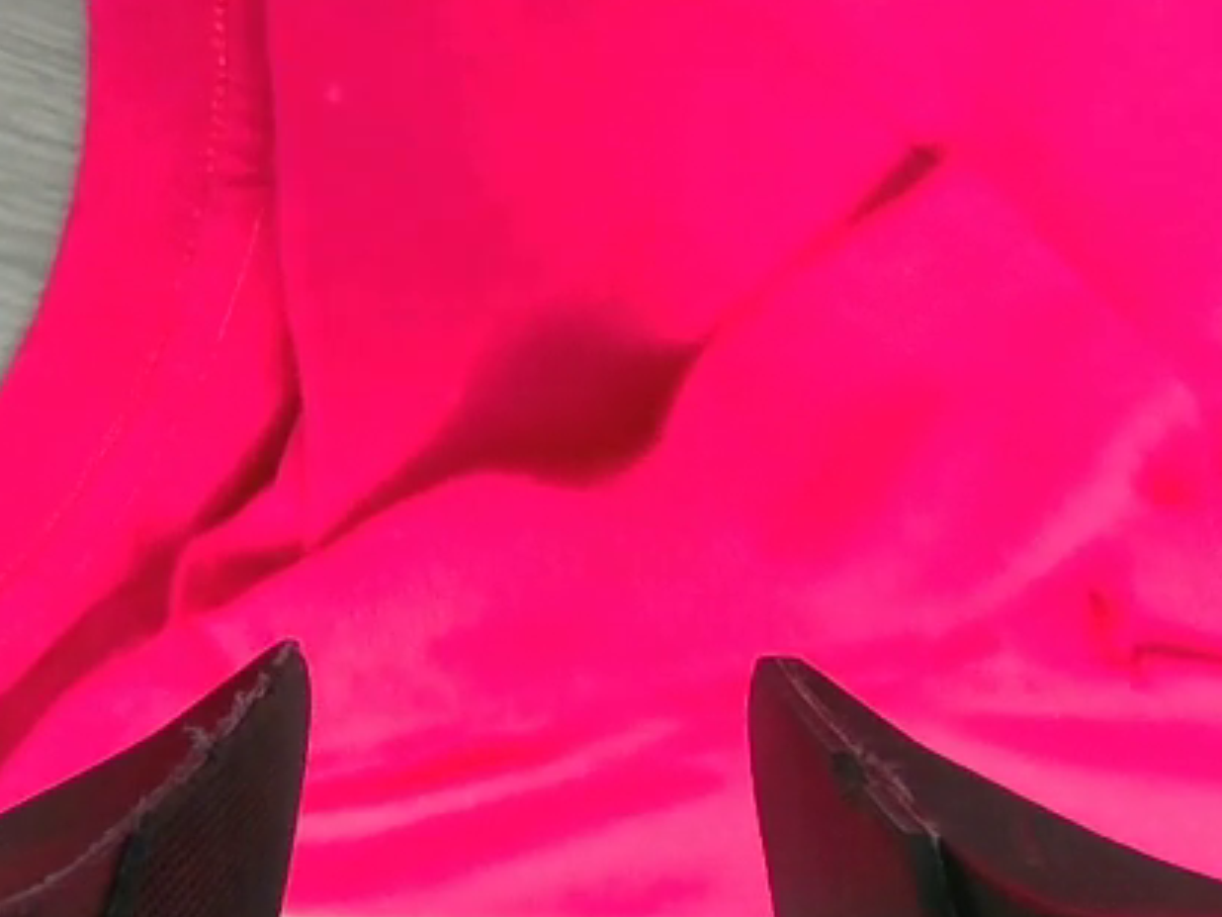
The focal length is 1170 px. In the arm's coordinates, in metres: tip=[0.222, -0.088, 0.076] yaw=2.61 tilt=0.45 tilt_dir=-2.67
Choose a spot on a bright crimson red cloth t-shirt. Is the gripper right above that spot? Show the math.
Bright crimson red cloth t-shirt: pixel (920, 253)
Spot straight below the gripper: (452, 475)
Error right in the image ≈ 0.085 m
Error up in the image ≈ 0.034 m
Image right, in the arm's axes = (cos(yaw), sin(yaw)) = (cos(2.61), sin(2.61)) = (-0.862, 0.507)
Image up, in the arm's axes = (-sin(yaw), cos(yaw)) = (-0.507, -0.862)
Move = error right · image right + error up · image up = 0.085 · (-0.862, 0.507) + 0.034 · (-0.507, -0.862) = (-0.091, 0.014) m
New position = tip + move = (0.222, -0.088) + (-0.091, 0.014) = (0.131, -0.074) m
Distance to move = √((-0.091)² + 0.014²) = 0.092 m
Lined up (within 0.02 m)? 0.092 ≥ 0.02, so no
